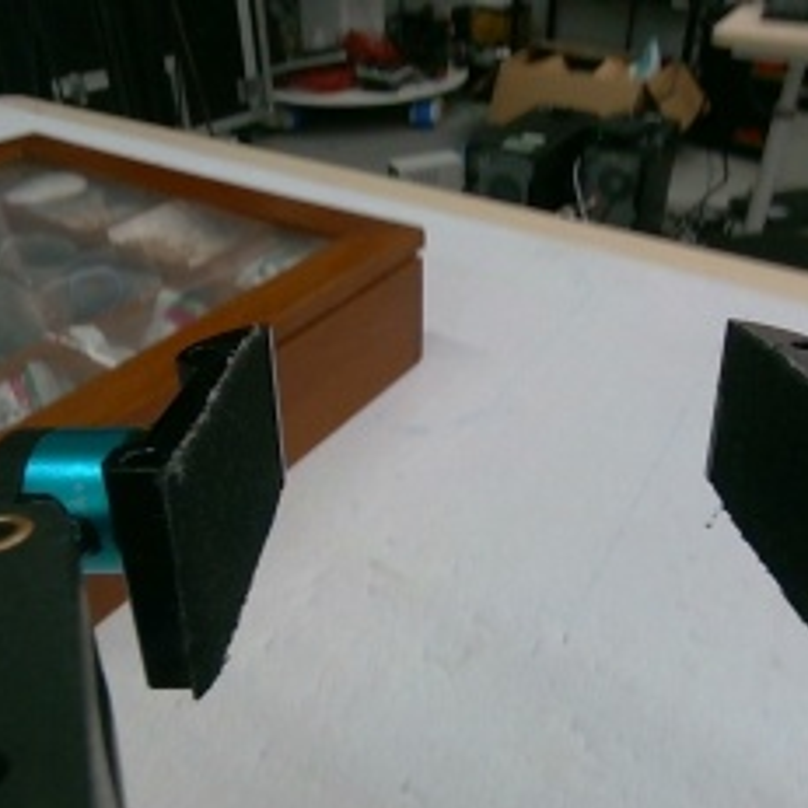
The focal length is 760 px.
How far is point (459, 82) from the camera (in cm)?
301.0
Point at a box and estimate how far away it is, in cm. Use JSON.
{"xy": [554, 78], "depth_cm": 245.4}
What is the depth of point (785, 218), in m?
2.120
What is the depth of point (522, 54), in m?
2.698
